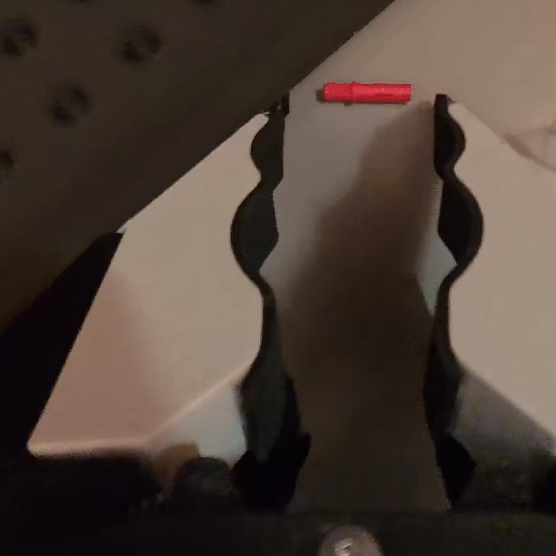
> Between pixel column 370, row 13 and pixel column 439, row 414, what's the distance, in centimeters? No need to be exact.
About 11cm
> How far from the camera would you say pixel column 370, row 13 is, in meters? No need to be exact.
About 0.14m
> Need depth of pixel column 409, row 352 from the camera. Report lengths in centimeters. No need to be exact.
About 15cm
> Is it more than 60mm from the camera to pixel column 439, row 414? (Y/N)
Y
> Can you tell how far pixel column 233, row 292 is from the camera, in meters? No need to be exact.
About 0.08m
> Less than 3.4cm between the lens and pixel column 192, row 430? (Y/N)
N
